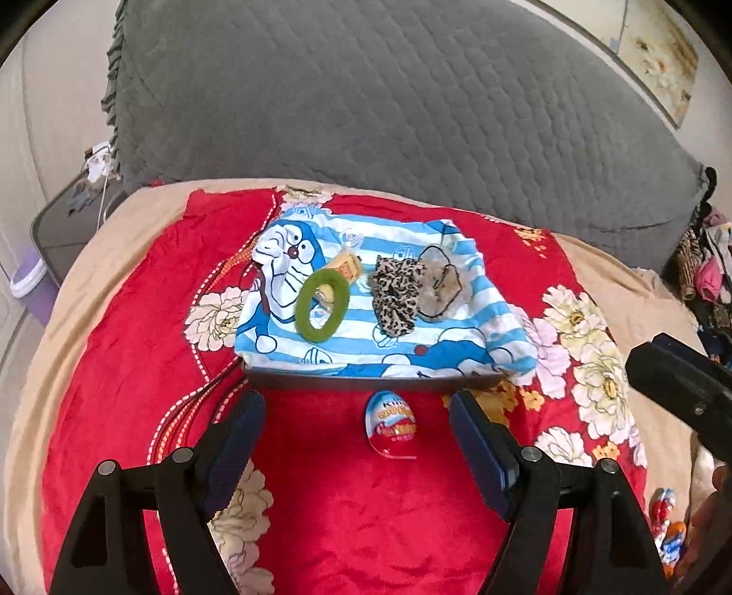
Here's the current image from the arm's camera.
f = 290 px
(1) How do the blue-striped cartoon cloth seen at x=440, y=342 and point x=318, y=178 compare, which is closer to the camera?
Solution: The blue-striped cartoon cloth seen at x=440, y=342
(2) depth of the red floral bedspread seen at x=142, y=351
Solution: 272 mm
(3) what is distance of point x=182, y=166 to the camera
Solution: 540 mm
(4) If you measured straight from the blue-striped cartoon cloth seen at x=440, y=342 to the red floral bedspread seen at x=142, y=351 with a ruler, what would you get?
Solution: 376 mm
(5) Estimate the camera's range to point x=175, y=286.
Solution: 341 mm
